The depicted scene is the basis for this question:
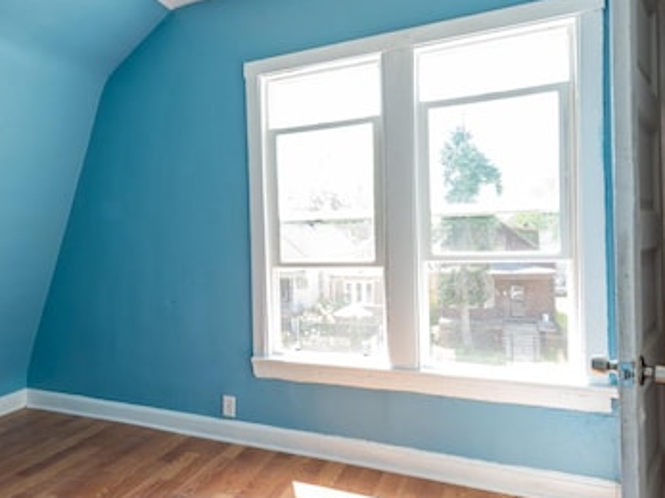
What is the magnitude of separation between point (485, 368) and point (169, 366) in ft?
6.20

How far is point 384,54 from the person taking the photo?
260 centimetres

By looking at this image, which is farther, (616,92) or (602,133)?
(602,133)

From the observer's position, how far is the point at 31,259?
319 centimetres

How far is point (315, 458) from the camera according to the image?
9.25 ft

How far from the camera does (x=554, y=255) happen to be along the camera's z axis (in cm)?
246

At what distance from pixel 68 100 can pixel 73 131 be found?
22 centimetres

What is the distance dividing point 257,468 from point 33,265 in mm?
2053

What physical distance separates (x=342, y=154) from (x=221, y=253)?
926mm

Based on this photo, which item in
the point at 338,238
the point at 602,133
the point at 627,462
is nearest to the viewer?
the point at 627,462

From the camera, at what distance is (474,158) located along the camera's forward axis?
2.55m

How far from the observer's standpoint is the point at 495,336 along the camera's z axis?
2558mm

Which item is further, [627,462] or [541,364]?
[541,364]

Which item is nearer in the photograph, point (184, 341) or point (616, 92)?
point (616, 92)

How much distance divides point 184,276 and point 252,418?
37.7 inches

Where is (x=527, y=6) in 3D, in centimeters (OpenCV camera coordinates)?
(86, -109, 238)

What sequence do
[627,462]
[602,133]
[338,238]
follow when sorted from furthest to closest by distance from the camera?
1. [338,238]
2. [602,133]
3. [627,462]

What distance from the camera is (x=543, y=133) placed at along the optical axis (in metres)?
2.46

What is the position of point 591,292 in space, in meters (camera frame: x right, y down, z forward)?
(1.12, 0.19, 2.38)

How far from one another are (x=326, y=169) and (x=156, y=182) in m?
1.12

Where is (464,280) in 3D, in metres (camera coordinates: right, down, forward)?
(0.64, 0.16, 2.60)

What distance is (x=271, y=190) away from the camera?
287 centimetres

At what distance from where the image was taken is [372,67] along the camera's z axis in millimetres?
2703
